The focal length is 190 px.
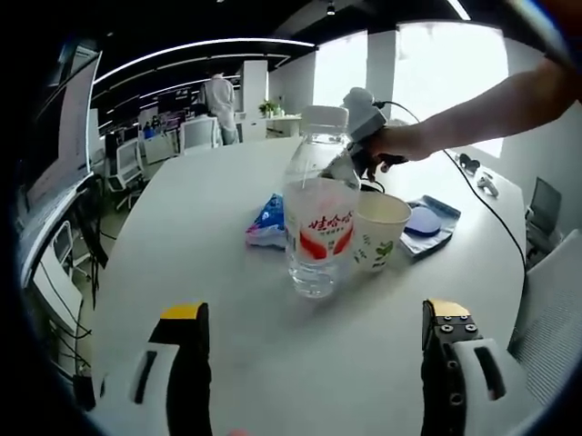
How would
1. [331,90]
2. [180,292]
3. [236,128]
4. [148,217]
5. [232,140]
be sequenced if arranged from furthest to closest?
[331,90] > [236,128] > [232,140] > [148,217] > [180,292]

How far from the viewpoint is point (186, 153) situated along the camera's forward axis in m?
1.620

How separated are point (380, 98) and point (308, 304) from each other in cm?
329.6

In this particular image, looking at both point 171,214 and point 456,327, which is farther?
point 171,214

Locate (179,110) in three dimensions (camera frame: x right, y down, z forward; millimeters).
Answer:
(-2114, -1837, 2189)

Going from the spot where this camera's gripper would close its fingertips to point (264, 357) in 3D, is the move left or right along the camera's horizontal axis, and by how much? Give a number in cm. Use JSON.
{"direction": "left", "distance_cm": 3.7}

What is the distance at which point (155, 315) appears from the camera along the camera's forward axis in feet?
0.478

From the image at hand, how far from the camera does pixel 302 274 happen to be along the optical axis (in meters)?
0.169

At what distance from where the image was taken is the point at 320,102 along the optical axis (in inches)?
148.65

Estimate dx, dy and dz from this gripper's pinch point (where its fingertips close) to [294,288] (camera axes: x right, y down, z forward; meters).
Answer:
(-0.014, 0.020, 0.077)

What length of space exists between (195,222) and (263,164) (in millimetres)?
327

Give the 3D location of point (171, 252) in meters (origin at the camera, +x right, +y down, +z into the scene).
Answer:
(-0.207, 0.044, 0.232)

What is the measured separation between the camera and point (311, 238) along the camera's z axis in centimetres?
13.9

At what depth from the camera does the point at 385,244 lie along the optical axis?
0.189 metres

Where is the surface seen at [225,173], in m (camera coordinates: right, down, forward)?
(-0.242, -0.142, 0.502)

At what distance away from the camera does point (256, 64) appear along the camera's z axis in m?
3.926

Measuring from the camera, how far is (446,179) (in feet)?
1.891

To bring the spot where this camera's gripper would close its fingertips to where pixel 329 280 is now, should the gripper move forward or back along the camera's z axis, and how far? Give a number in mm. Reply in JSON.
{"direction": "forward", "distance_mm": 54}

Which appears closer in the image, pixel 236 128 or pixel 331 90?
pixel 236 128

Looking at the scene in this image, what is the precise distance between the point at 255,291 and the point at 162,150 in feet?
15.013

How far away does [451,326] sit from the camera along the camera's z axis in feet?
0.222

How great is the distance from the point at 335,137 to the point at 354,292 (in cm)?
15.8

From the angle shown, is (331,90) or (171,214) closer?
(171,214)

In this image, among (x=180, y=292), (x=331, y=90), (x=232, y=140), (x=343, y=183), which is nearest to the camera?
(x=343, y=183)

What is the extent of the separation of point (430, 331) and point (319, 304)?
0.127 m

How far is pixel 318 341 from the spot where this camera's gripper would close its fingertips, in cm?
6.3

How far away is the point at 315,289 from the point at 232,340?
9.6cm
